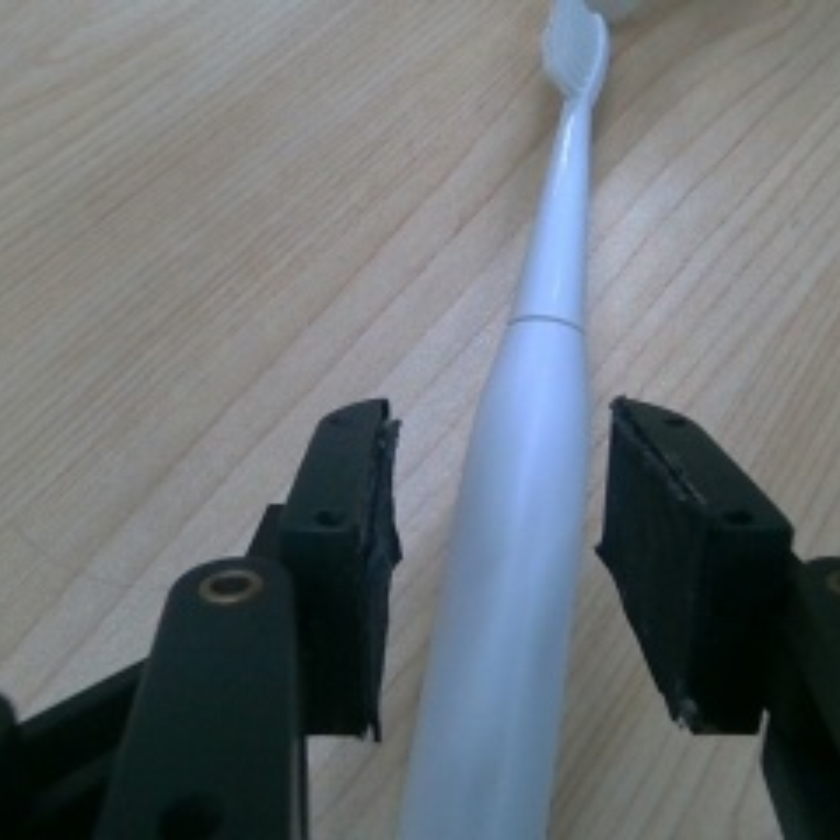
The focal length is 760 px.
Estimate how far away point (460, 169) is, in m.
0.180
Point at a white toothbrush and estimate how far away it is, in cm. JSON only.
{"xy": [512, 607], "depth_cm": 13.3}
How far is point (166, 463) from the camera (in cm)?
16.2
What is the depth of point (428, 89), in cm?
18.6
